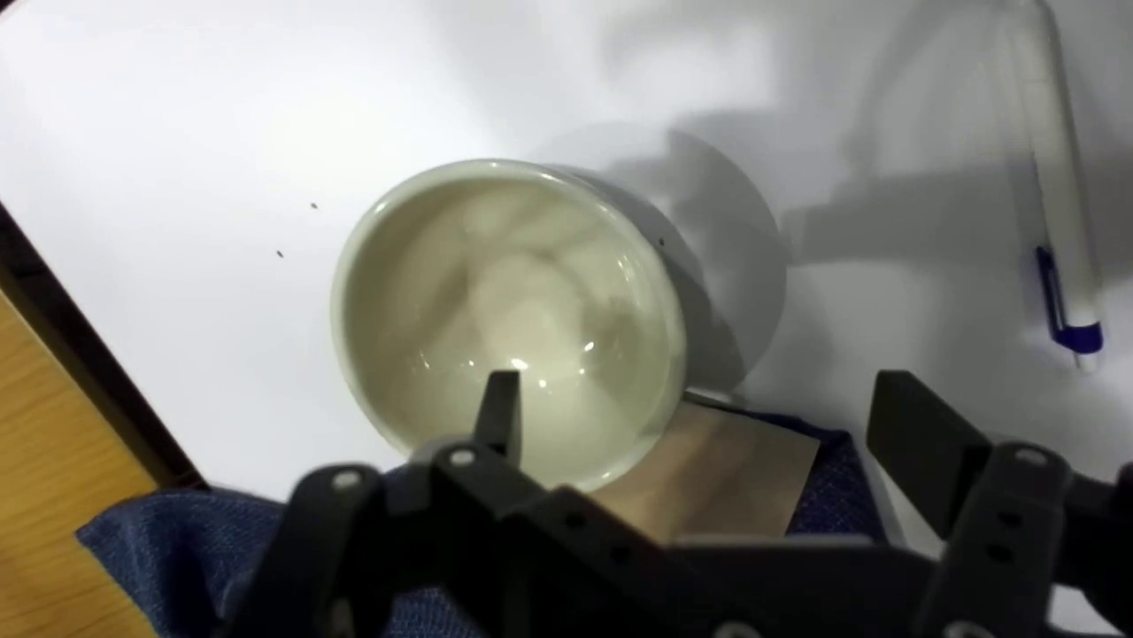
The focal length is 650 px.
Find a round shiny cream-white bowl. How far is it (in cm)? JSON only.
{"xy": [522, 302], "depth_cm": 26.9}
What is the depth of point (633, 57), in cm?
24.1
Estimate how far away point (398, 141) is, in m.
0.27
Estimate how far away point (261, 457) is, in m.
0.34
